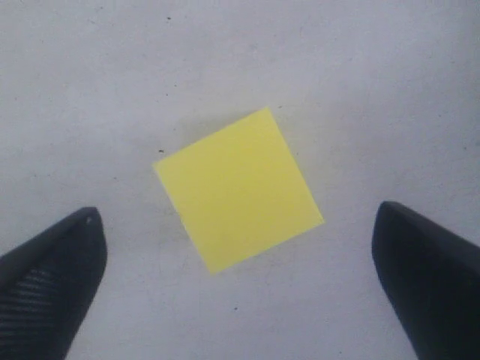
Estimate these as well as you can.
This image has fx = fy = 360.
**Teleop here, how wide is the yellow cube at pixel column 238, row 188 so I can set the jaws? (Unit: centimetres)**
6.0 cm

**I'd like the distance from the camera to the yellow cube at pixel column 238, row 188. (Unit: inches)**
6.6 in

